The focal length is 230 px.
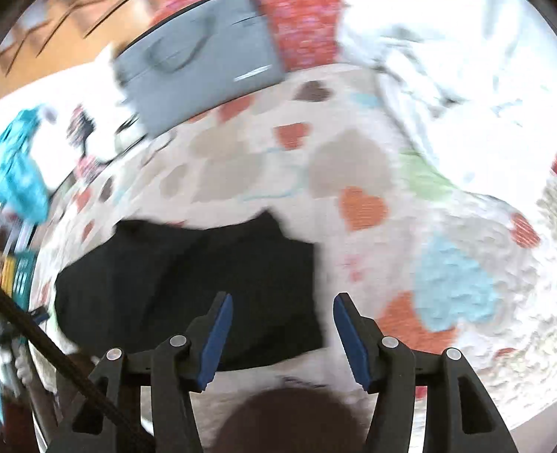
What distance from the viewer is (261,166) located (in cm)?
31.7

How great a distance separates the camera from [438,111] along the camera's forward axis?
218 mm

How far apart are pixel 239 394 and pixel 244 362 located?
0.04m

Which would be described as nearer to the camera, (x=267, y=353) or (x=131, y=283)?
(x=267, y=353)

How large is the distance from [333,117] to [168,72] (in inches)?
16.21

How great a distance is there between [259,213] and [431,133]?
240mm

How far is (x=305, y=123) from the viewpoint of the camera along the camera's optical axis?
0.34 m

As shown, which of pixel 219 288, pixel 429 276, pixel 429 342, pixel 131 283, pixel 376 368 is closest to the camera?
pixel 376 368

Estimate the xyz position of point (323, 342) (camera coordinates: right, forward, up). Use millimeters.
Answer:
(40, 182, -103)

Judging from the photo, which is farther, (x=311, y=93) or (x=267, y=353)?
(x=311, y=93)

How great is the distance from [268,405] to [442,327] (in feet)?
0.57

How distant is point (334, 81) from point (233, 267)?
39.1cm

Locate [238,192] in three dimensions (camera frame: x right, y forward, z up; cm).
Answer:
(-5.4, 30.4, 4.6)

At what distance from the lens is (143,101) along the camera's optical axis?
446mm

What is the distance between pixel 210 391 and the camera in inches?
7.60

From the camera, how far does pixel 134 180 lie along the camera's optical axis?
44.0 cm

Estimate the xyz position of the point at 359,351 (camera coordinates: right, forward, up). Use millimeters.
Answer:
(29, 71, -45)

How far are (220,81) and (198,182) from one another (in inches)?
10.65

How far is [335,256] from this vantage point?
0.22 m

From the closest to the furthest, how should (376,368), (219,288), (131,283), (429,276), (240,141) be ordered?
(376,368), (429,276), (219,288), (131,283), (240,141)

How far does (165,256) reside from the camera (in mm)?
271

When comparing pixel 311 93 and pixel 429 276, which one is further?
pixel 311 93

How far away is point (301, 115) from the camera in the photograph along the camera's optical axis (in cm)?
35.1
